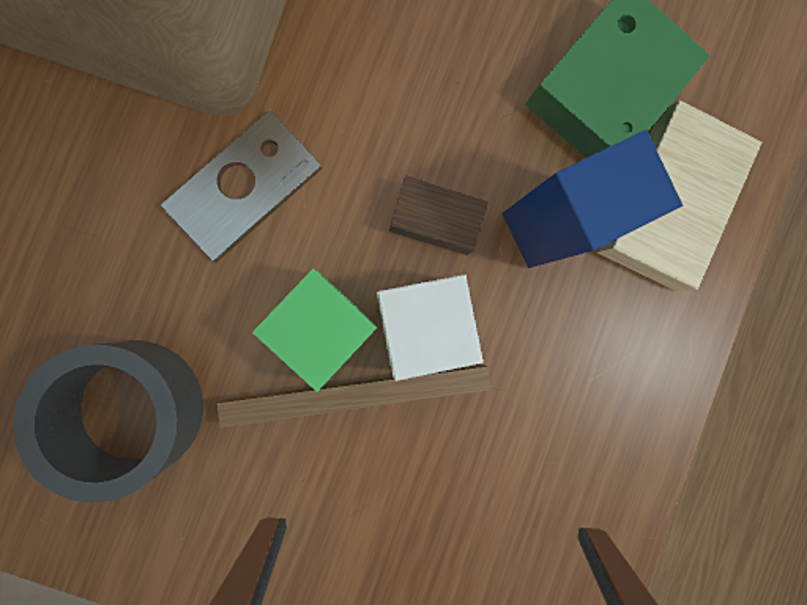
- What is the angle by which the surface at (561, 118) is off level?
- 90°
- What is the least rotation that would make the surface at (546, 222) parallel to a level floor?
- 90°
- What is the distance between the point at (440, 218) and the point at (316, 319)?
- 117 mm
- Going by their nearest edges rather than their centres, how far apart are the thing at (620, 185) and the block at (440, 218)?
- 17 mm
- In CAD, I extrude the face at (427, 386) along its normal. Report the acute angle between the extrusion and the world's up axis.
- 0°
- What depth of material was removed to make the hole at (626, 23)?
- 8 mm
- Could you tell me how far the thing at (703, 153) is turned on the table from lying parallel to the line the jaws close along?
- 67°
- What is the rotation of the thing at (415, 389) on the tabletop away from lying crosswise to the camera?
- 7°
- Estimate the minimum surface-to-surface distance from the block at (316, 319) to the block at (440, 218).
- 60 mm
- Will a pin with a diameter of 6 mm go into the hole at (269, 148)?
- yes
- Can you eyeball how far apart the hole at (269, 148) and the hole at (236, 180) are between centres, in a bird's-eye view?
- 35 mm
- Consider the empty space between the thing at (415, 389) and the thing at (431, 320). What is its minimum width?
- 5 mm
